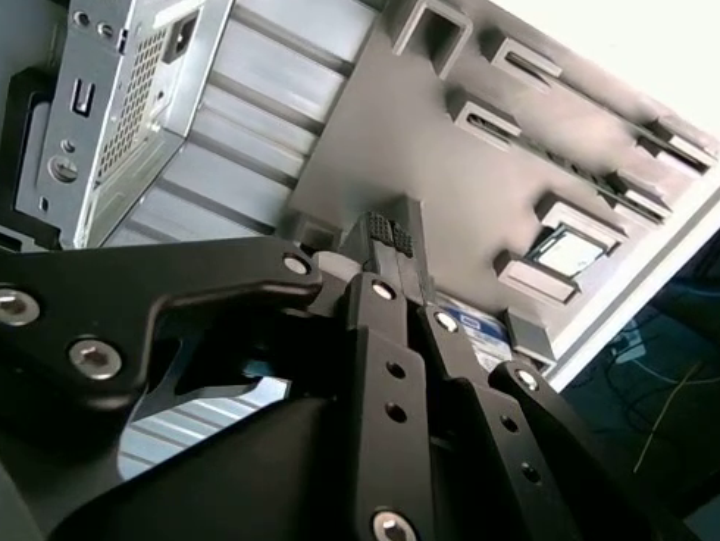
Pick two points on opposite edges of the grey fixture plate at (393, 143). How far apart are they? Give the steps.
Physical size: about 21.4 cm
Edges: (349, 83), (642, 238)
Apparent size = sqrt((642 - 349)^2 + (238 - 83)^2) = 331 px
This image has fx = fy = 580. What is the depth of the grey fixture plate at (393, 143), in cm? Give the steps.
Depth = focal length * physical size / apparent size = 580 * 21.4 / 331 = 37.5 cm
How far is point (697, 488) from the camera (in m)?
1.72
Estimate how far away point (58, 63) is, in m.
0.18
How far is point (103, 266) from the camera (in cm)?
8.7
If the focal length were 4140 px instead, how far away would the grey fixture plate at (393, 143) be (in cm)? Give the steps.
Depth = focal length * physical size / apparent size = 4140 * 21.4 / 331 = 267.7 cm
